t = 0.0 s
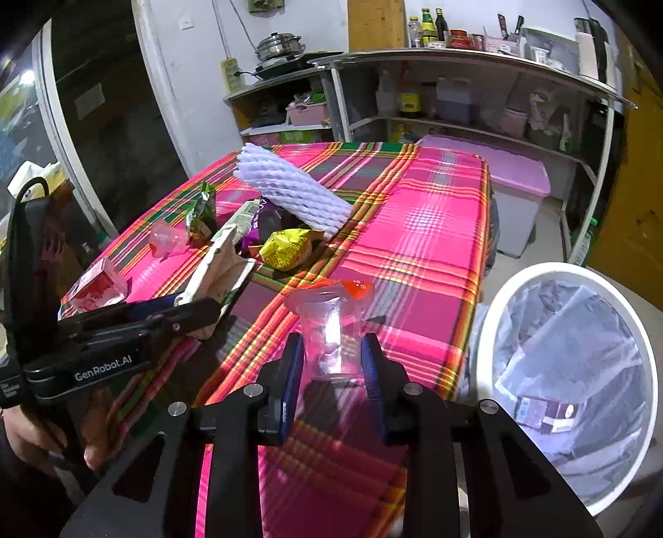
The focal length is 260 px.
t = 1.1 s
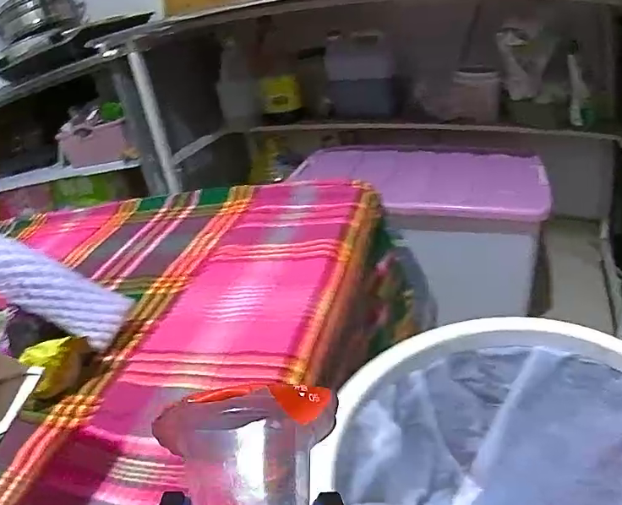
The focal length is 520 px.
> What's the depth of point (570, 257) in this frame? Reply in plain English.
Maybe 130.8 cm.
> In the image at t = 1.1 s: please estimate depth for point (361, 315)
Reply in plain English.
Approximately 38.4 cm.
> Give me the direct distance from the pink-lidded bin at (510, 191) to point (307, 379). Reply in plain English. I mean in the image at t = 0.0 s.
82.7 cm
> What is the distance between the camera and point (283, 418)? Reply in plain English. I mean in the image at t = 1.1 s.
Maybe 11.5 cm.
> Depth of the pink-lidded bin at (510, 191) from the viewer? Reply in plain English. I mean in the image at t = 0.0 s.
62.3 cm.
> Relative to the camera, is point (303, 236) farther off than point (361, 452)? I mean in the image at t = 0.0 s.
Yes.
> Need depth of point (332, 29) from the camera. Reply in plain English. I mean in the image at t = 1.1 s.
It's about 123.7 cm away.
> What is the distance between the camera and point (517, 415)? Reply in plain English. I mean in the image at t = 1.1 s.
I'd say 32.4 cm.
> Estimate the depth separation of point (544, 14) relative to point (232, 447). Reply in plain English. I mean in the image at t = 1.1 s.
Just about 80.4 cm.
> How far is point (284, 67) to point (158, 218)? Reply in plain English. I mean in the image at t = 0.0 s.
Roughly 95.5 cm in a straight line.
